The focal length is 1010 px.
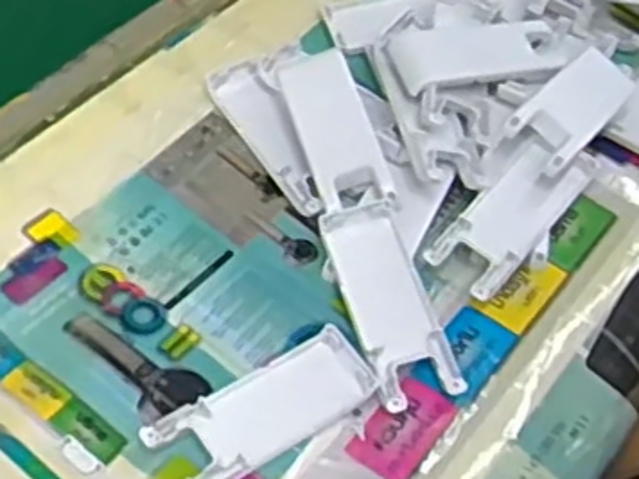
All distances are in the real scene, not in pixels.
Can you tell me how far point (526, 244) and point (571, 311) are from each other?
0.132ft

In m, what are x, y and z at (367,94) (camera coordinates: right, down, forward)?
(0.027, -0.082, 0.567)

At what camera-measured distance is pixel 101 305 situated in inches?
19.07

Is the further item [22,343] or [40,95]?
[40,95]

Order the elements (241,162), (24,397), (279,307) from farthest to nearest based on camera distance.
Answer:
(241,162)
(279,307)
(24,397)

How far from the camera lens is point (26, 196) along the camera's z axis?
506mm

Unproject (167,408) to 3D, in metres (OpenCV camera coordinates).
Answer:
(-0.068, 0.075, 0.455)

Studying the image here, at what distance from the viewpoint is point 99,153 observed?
532 millimetres

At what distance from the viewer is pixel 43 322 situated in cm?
47.3

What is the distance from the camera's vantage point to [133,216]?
0.52 metres

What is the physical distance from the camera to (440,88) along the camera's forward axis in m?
0.55

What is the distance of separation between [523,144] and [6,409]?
292mm

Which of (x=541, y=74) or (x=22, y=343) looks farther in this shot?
(x=541, y=74)

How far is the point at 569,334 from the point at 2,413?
270 millimetres

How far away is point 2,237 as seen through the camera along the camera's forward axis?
0.49 metres

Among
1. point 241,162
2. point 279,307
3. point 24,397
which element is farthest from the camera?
point 241,162

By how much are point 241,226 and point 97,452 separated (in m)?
0.14

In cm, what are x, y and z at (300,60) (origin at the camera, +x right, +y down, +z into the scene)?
(-1.1, -10.0, 56.3)

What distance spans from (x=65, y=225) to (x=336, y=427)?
169mm

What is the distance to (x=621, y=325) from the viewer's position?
516mm

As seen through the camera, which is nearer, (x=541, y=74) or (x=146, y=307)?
(x=146, y=307)

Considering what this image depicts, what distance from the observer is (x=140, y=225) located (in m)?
0.52

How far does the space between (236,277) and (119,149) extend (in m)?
0.10
